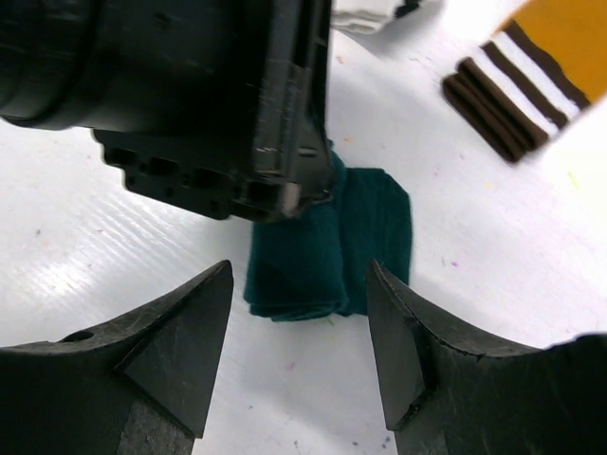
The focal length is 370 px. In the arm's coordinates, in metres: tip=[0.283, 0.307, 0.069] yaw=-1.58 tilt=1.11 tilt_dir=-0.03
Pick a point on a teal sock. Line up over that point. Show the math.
Teal sock: at (308, 261)
Going straight down, the gripper lands at: (299, 280)
Offset right in the picture ≈ 0.005 m
Offset up in the picture ≈ 0.009 m
Picture right, in the arm's axes = (cos(yaw), sin(yaw)) = (cos(-1.58), sin(-1.58)) = (-0.009, -1.000)
Picture up, in the arm's axes = (-sin(yaw), cos(yaw)) = (1.000, -0.009)
Move = offset right × picture right + offset up × picture up = 0.005 × (-0.009, -1.000) + 0.009 × (1.000, -0.009) = (0.009, -0.005) m
New position = tip + move = (0.283, 0.307) + (0.009, -0.005) = (0.292, 0.302) m
Length of the move = √(0.009² + (-0.005)²) = 0.010 m
Lined up to begin with (within 0.02 m)? 0.010 < 0.02, so yes
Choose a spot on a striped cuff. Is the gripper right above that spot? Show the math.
Striped cuff: at (510, 90)
Going straight down, the gripper lands at: (299, 280)
Offset right in the picture ≈ 0.131 m
Offset up in the picture ≈ 0.119 m
Picture right, in the arm's axes = (cos(yaw), sin(yaw)) = (cos(-1.58), sin(-1.58)) = (-0.009, -1.000)
Picture up, in the arm's axes = (-sin(yaw), cos(yaw)) = (1.000, -0.009)
Move = offset right × picture right + offset up × picture up = 0.131 × (-0.009, -1.000) + 0.119 × (1.000, -0.009) = (0.118, -0.132) m
New position = tip + move = (0.283, 0.307) + (0.118, -0.132) = (0.401, 0.175) m
Length of the move = √(0.118² + (-0.132)²) = 0.177 m
Lined up (within 0.02 m)? 0.177 ≥ 0.02, so no
